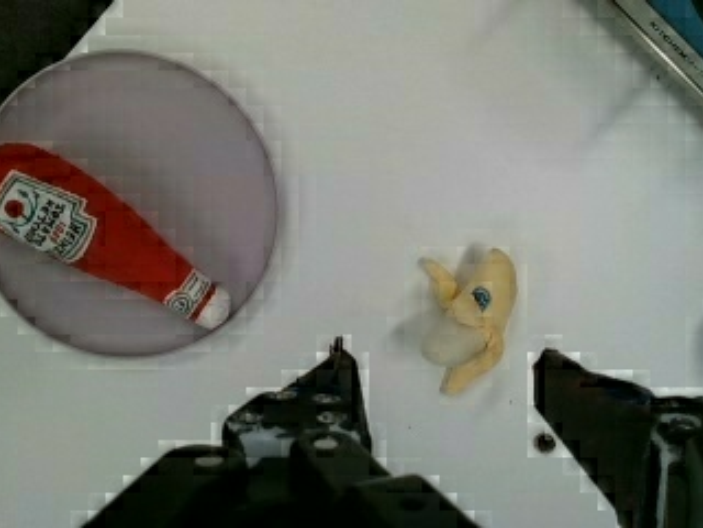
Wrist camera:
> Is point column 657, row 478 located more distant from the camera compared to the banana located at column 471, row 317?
No
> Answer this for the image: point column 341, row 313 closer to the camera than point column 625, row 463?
No
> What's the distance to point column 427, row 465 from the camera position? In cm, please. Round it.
58 cm
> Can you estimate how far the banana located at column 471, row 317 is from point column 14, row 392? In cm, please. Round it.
38 cm
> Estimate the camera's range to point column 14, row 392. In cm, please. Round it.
55 cm
